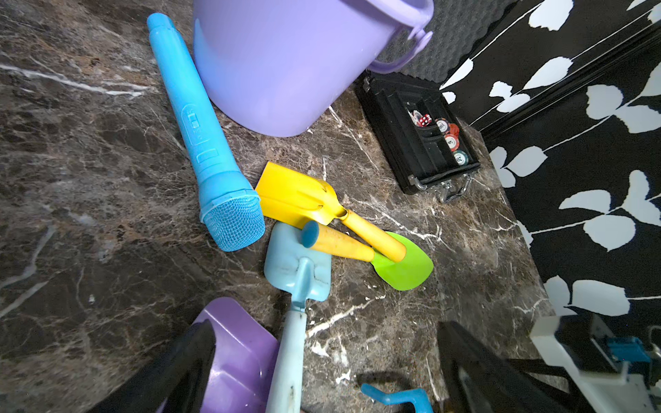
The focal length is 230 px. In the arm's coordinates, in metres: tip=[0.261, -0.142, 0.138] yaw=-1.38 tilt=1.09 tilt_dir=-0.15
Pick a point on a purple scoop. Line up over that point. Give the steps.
Purple scoop: pixel (235, 350)
Spot straight below the gripper: (247, 336)
Offset right in the image ~ -0.005 m
Offset up in the image ~ -0.009 m
Image right, in the arm's axes = (cos(yaw), sin(yaw)) = (cos(-1.38), sin(-1.38)) = (0.190, -0.982)
Image up, in the arm's axes = (-sin(yaw), cos(yaw)) = (0.982, 0.190)
Move = offset right * image right + offset up * image up = -0.005 * (0.190, -0.982) + (-0.009) * (0.982, 0.190) = (-0.010, 0.003) m
New position = tip + move = (0.261, -0.142) + (-0.010, 0.003) = (0.251, -0.139) m
Distance to move = sqrt((-0.010)**2 + 0.003**2) = 0.010 m
Lined up before the move (within 0.02 m)? 0.010 < 0.02, so yes
